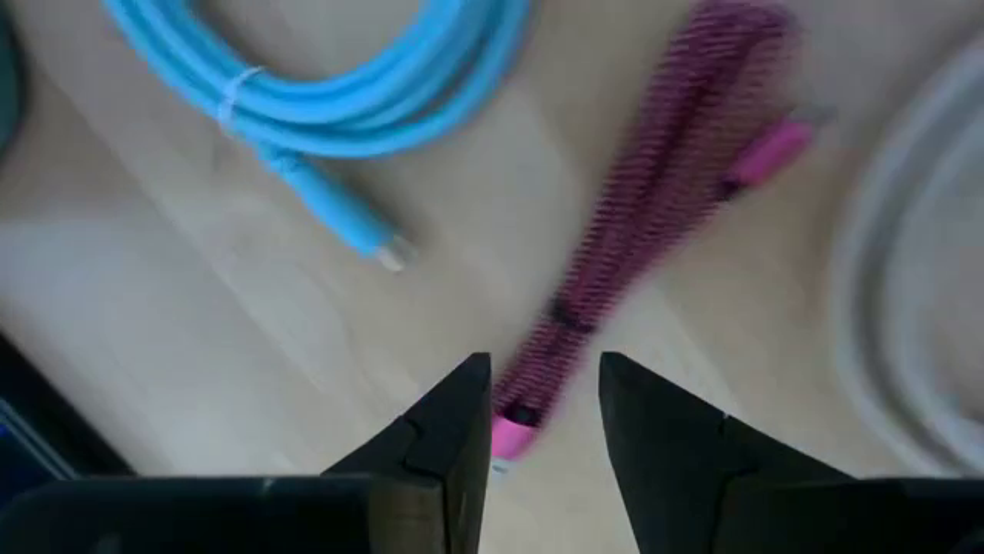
how to center the jaws on the light blue coil? left or right, up or down, how much
I need it in cm. -> Left 4.6 cm; up 5.2 cm.
how much further forward from the gripper tips to the light blue coil
I need it in cm. -> About 4.5 cm.
